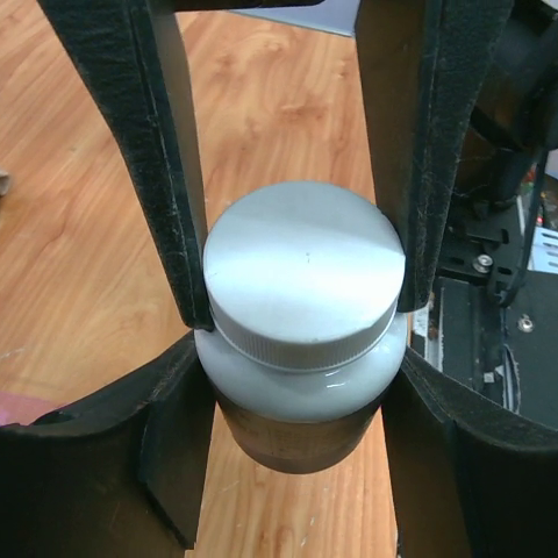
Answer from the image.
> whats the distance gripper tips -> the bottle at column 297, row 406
Approximately 5.9 centimetres.
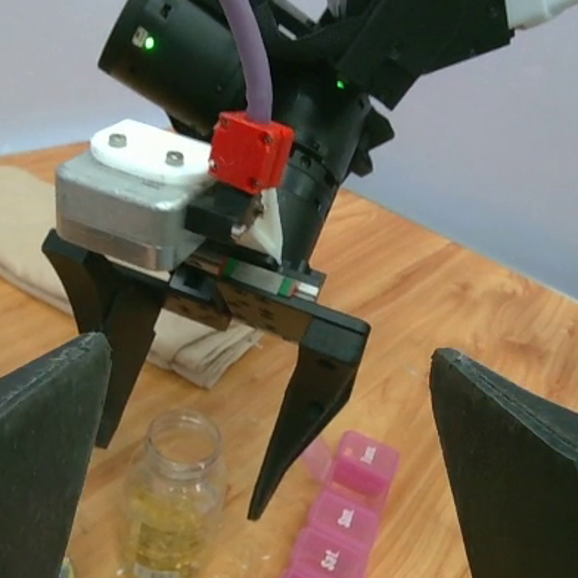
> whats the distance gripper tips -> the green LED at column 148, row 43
Approximately 15.2 centimetres.
